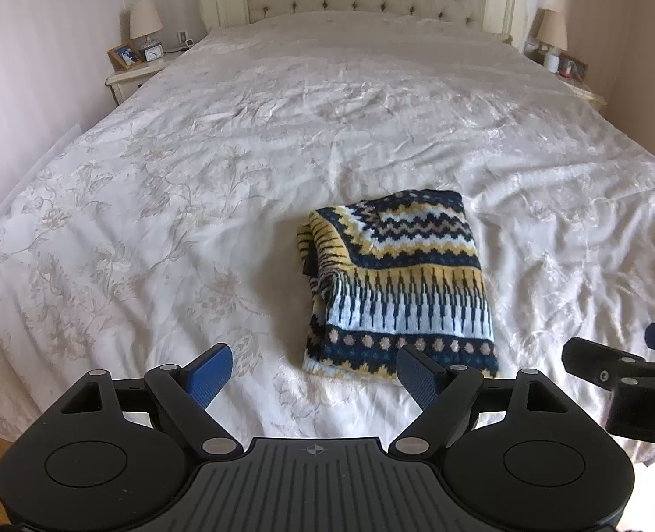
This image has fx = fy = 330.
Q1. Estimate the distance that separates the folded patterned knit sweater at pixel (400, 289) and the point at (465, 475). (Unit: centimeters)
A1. approx. 25.2 cm

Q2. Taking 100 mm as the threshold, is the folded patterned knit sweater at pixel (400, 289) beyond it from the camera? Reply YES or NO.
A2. YES

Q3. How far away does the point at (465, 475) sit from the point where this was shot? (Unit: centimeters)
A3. approx. 4.8 cm

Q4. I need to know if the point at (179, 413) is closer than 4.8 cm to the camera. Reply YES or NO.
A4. NO

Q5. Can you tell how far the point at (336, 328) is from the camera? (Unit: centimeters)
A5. approx. 27.2 cm

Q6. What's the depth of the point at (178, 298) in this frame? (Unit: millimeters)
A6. approx. 313 mm

